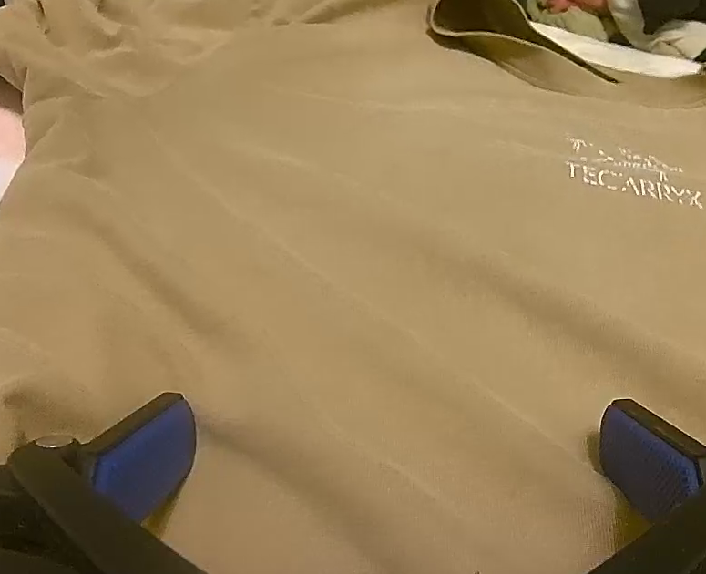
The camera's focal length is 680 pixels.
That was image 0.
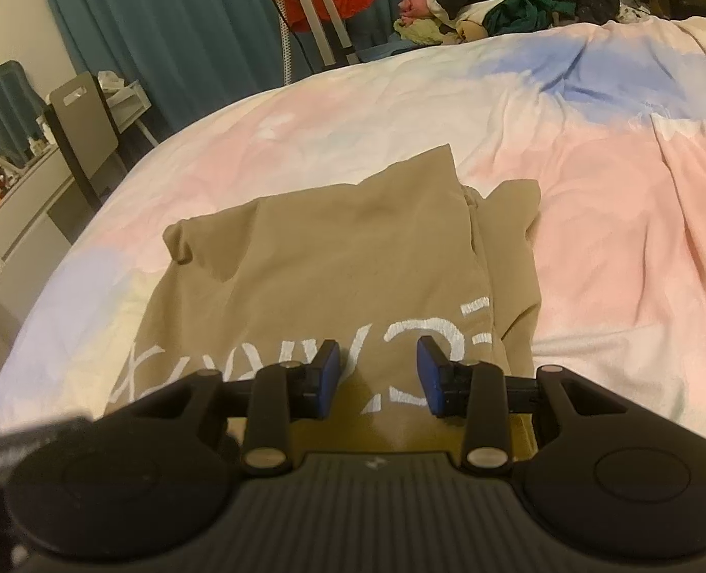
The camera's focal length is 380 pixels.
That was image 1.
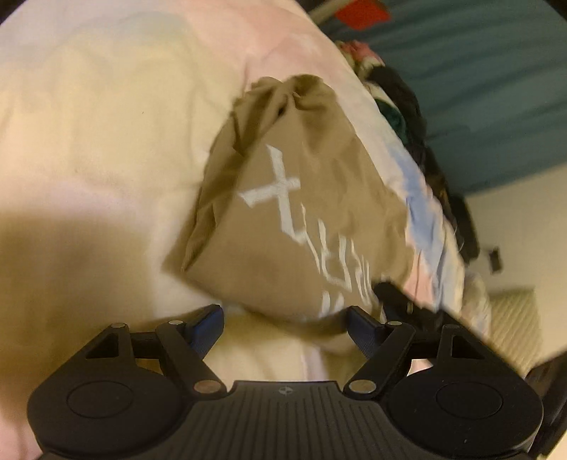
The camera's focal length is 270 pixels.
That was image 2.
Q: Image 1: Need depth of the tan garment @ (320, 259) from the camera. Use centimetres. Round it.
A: Maybe 19 centimetres.
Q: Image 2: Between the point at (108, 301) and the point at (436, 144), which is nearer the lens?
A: Closer: the point at (108, 301)
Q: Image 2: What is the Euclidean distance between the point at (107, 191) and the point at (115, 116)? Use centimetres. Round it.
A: Around 5 centimetres, point to point.
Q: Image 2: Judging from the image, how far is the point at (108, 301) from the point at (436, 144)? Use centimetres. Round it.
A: About 199 centimetres, straight-line.
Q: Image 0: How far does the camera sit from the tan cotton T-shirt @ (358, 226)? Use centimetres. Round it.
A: The tan cotton T-shirt @ (358, 226) sits about 21 centimetres away.
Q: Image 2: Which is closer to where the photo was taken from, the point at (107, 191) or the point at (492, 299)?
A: Going with the point at (107, 191).
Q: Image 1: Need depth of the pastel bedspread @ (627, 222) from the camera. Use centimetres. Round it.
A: 20 centimetres.
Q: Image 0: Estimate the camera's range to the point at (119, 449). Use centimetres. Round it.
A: Close to 11 centimetres.
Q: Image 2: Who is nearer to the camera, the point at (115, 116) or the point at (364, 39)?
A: Looks like the point at (115, 116).
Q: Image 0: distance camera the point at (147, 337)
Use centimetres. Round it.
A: 16 centimetres or so.
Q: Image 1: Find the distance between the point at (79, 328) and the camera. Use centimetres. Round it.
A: Somewhere near 34 centimetres.
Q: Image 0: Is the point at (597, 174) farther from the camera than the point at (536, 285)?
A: Yes
